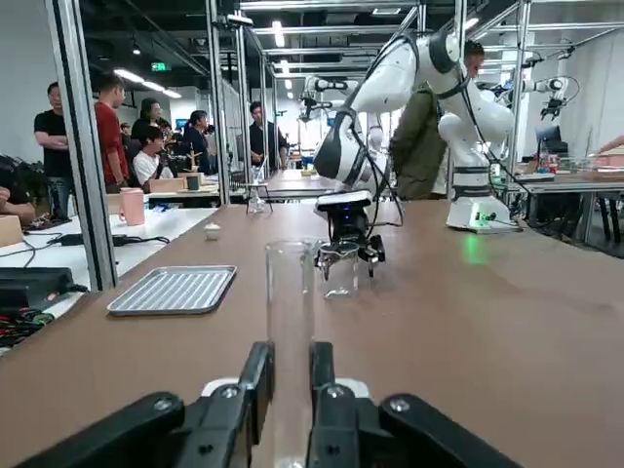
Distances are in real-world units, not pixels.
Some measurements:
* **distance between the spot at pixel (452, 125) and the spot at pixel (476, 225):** 34 cm
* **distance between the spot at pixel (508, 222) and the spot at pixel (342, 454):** 133 cm
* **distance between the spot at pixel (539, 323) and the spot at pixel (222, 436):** 65 cm
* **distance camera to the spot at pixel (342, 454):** 8 cm
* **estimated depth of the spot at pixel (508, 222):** 124 cm
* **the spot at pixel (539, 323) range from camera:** 60 cm
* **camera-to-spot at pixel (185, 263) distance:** 97 cm
